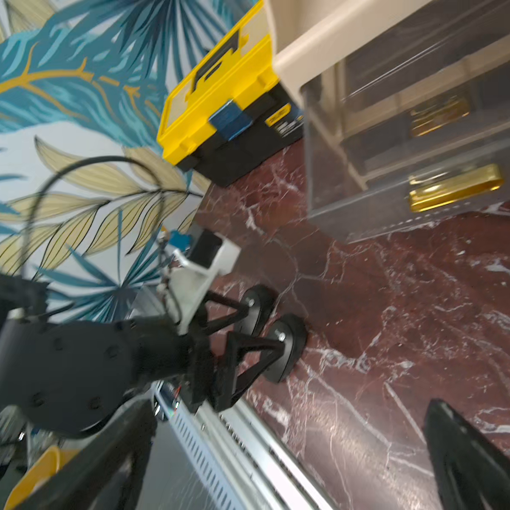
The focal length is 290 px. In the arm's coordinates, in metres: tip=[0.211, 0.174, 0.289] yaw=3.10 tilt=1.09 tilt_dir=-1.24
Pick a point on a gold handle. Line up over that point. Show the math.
Gold handle: pixel (454, 190)
Where the gripper would land: (442, 420)
Gap right in the picture ≈ 0.067 m
Gap up in the picture ≈ 0.108 m
Picture right, in the arm's axes = (cos(yaw), sin(yaw)) = (cos(3.10), sin(3.10)) = (-0.999, 0.042)
Picture up, in the arm's axes = (-sin(yaw), cos(yaw)) = (-0.042, -0.999)
Move = gap right × picture right + gap up × picture up = 0.067 × (-0.999, 0.042) + 0.108 × (-0.042, -0.999) = (-0.071, -0.105) m
Target = tip + move = (0.211, 0.174) + (-0.071, -0.105) = (0.140, 0.069) m
Length of the move = √((-0.071)² + (-0.105)²) = 0.127 m
Lined up before the move (within 0.02 m)? 0.127 ≥ 0.02, so no
